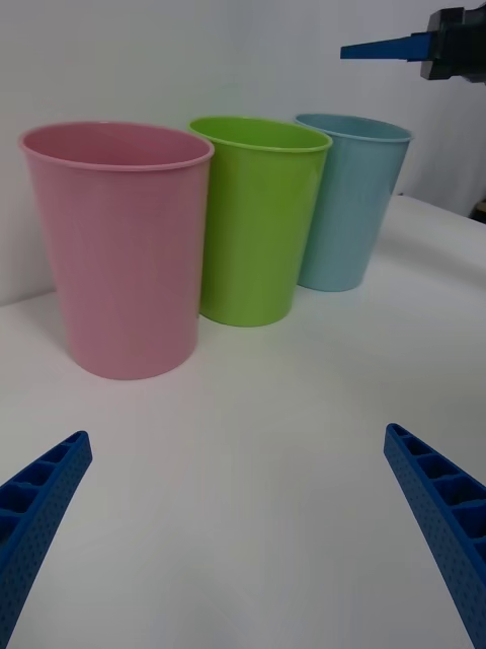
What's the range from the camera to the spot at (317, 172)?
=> 42.5 cm
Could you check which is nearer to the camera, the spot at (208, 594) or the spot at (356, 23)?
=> the spot at (208, 594)
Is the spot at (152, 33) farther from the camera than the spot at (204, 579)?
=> yes
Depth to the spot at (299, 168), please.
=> 40.0 cm
